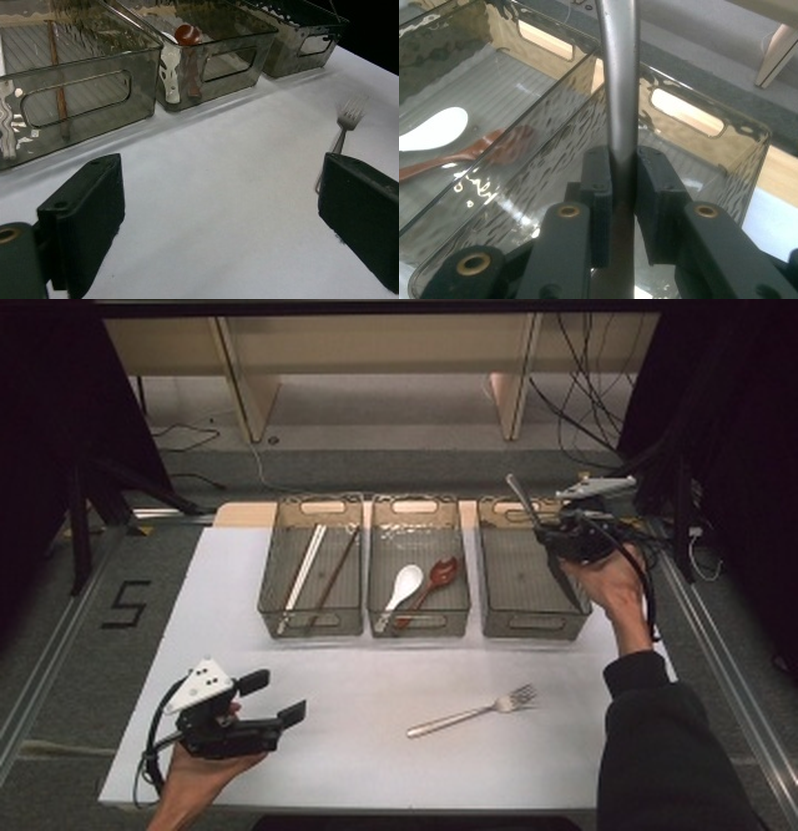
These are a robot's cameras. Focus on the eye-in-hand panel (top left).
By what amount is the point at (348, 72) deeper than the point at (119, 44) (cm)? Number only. 18.0
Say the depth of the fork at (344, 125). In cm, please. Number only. 34.2
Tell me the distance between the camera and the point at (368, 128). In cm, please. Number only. 35.1
